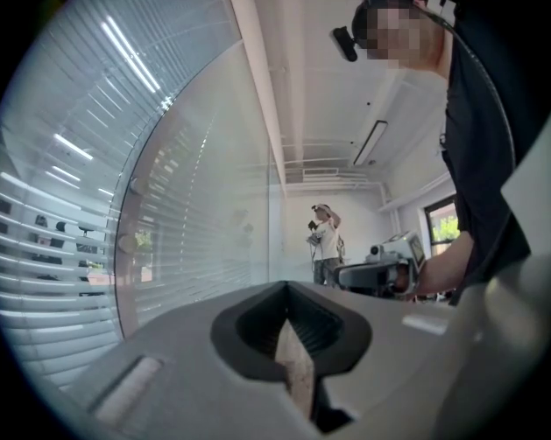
Quick one: depth of pixel (x=279, y=120)?

approximately 7.3 feet

Depth reading at pixel (x=306, y=230)?

approximately 11.1 feet

Estimate depth: pixel (x=260, y=212).

approximately 3.4 feet

Relative to pixel (x=393, y=149), how far back does pixel (x=393, y=228) sit?

approximately 1.8 feet

Depth to pixel (x=197, y=177), please.

approximately 1.1 feet

From this vantage point, how far off is pixel (x=348, y=155)?

approximately 9.8 feet

